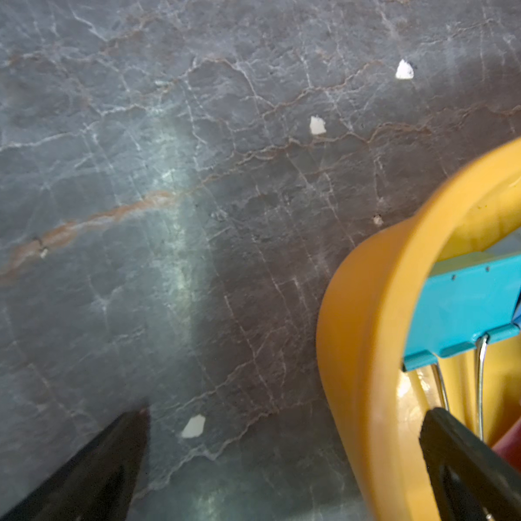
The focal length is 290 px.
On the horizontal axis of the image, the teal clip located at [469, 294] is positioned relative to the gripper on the right.
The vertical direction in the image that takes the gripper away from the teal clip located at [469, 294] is down.
